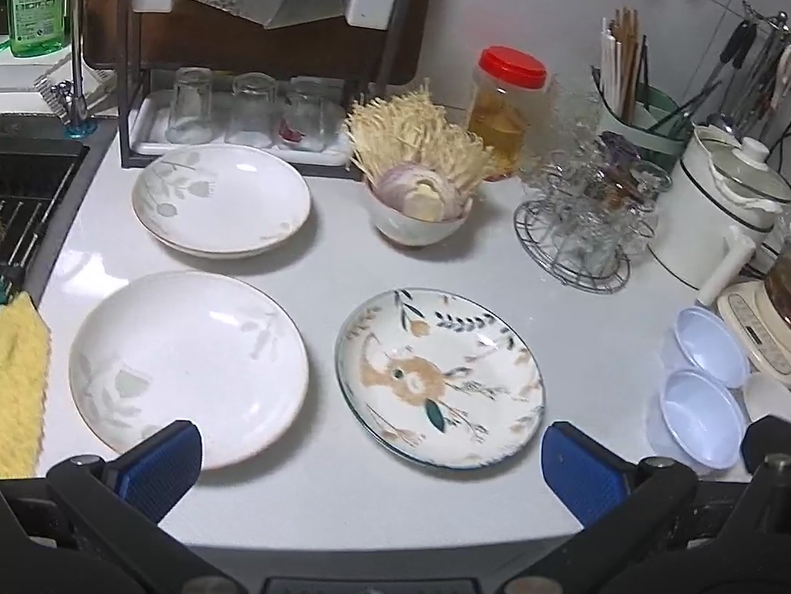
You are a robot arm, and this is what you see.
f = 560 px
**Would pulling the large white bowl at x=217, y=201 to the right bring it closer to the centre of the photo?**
yes

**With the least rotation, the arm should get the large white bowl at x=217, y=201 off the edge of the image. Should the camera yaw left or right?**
right

